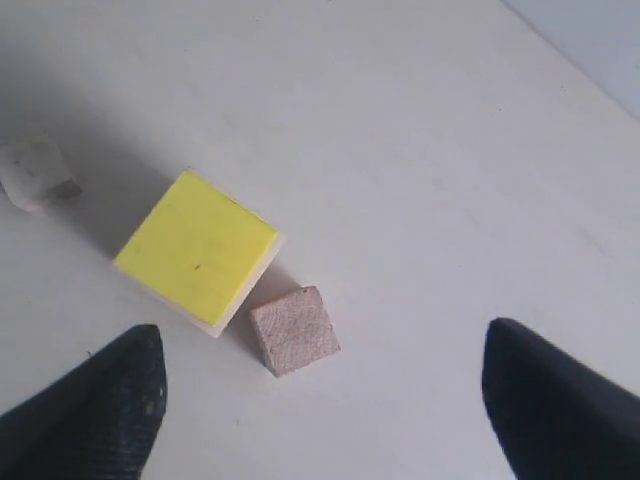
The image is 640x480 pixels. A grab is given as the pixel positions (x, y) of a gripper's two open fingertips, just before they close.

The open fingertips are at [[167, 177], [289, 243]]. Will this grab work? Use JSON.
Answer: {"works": true}

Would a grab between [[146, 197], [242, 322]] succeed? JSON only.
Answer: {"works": true}

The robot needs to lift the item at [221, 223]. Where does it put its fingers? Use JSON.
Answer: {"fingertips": [[136, 212], [260, 294]]}

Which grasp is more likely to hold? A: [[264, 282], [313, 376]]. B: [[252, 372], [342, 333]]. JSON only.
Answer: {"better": "B", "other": "blocked"}

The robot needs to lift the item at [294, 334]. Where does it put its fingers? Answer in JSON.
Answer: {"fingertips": [[250, 374], [333, 297]]}

